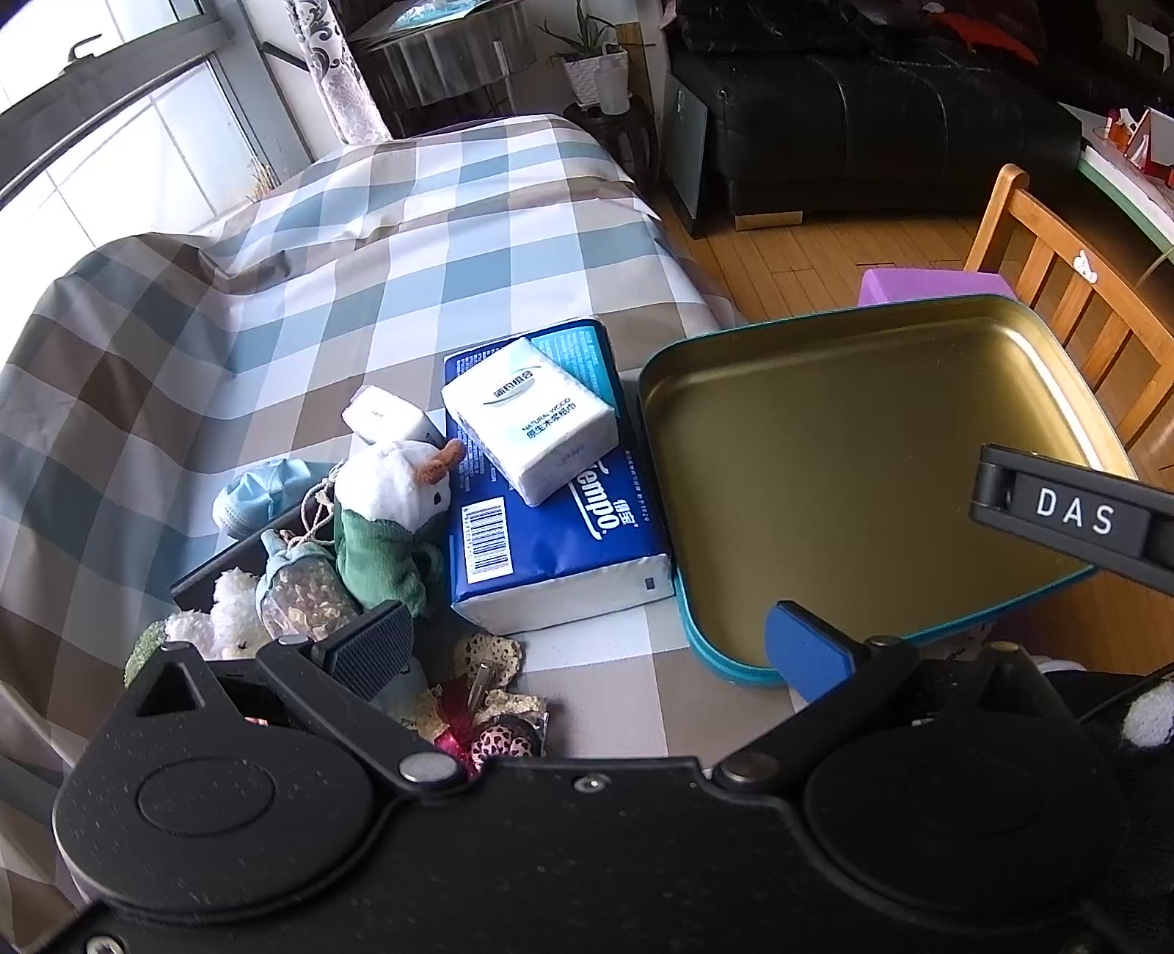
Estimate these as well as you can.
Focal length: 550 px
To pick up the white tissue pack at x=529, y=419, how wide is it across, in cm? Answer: roughly 5.1 cm
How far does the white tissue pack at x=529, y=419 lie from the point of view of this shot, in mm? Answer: roughly 229 mm
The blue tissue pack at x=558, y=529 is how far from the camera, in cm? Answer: roughly 23.1 cm
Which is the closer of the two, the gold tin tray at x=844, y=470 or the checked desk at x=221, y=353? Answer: the gold tin tray
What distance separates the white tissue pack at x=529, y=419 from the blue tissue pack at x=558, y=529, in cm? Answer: roughly 4.8 cm
